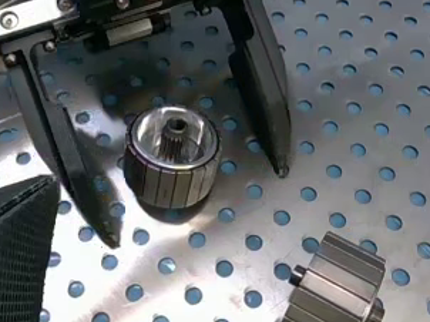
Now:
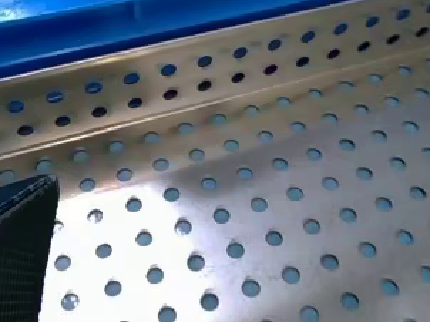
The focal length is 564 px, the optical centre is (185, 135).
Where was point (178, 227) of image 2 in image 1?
hidden
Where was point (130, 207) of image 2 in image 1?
hidden
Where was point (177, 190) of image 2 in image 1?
hidden
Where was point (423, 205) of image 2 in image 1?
out of view
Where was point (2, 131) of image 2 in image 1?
out of view
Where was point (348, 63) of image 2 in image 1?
out of view
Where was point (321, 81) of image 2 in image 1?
out of view
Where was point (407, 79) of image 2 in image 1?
out of view
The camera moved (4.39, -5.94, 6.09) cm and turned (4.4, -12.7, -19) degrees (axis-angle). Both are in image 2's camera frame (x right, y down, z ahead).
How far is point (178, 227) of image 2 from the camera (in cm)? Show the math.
Same point in image 1: hidden, so can't triangulate
Depth ~ 20.3 cm
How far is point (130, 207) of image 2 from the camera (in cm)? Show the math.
Same point in image 1: hidden, so can't triangulate
Depth ~ 20.8 cm
